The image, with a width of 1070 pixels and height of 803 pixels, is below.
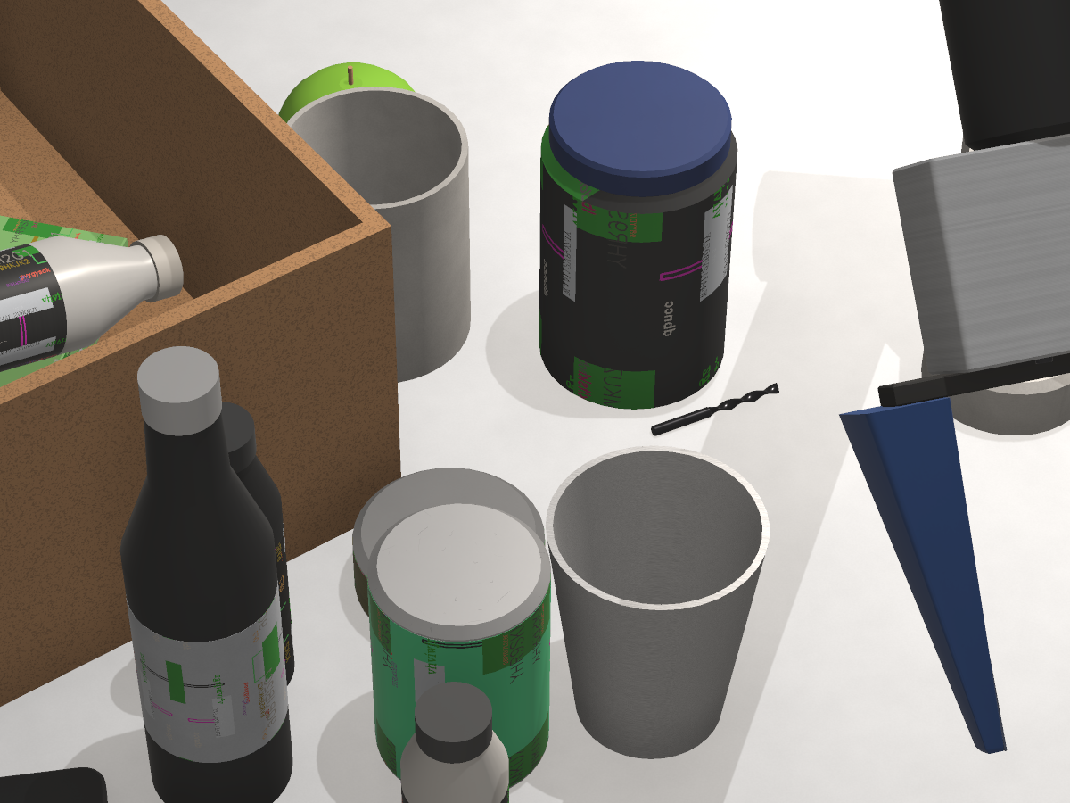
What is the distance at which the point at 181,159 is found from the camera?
138.1cm

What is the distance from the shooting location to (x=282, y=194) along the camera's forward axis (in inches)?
51.00

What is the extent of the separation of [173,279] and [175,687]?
0.280m

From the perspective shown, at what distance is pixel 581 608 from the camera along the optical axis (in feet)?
3.876

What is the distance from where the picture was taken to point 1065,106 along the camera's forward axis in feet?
2.679

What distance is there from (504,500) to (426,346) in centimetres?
12.3

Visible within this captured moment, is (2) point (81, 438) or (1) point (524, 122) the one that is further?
(1) point (524, 122)

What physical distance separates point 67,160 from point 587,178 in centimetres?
34.2

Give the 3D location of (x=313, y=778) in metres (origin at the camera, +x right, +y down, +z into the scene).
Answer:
(-0.093, 0.159, 1.240)

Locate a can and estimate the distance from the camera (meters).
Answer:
(462, 625), 1.156 meters

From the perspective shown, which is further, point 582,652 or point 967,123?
point 582,652

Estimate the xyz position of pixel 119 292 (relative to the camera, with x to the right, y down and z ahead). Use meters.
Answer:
(-0.193, -0.051, 1.362)

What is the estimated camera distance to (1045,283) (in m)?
0.820

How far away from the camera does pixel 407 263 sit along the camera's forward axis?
4.456ft

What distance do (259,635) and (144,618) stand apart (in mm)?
46

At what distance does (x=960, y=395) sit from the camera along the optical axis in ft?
4.514

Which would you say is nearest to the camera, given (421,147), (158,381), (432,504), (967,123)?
(967,123)

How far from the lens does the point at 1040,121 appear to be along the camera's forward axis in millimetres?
817
